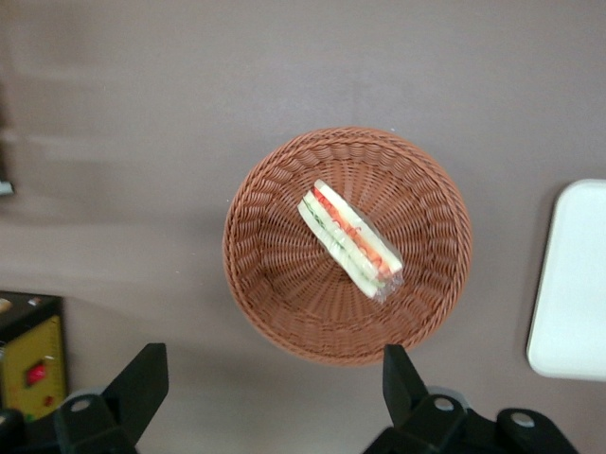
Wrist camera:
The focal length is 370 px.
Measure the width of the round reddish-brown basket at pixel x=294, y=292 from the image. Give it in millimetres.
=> 289 mm.
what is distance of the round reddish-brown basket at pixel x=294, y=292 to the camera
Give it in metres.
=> 0.492 m.
